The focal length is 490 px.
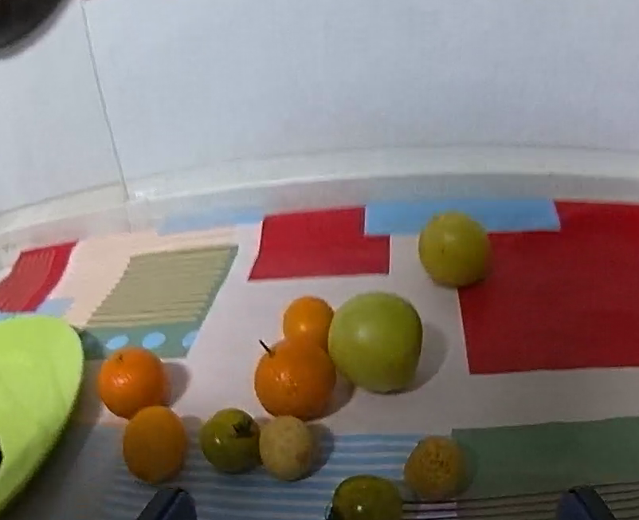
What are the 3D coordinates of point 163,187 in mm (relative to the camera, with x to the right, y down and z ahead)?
(-150, -73, 455)

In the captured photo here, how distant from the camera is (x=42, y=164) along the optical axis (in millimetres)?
456

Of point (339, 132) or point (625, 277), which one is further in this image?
point (339, 132)

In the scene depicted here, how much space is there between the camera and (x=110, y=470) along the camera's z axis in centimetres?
22.4

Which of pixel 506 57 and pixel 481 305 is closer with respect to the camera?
pixel 481 305

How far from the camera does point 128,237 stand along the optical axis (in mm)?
456

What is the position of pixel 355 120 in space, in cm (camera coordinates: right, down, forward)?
(2.8, -11.8, 40.3)

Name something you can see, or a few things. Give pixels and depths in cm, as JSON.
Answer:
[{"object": "small green fruit", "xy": [367, 508], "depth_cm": 16.6}]

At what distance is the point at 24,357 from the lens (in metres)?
0.312

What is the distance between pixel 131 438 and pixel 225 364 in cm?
8.5

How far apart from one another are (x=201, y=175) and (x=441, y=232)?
238 mm

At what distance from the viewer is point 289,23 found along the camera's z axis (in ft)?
1.204

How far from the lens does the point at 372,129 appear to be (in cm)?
40.4

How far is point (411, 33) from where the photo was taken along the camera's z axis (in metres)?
0.358

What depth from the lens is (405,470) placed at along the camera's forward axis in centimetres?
18.6

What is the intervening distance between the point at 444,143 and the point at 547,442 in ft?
0.894

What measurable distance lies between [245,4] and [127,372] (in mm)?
294

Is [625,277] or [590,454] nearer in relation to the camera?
[590,454]
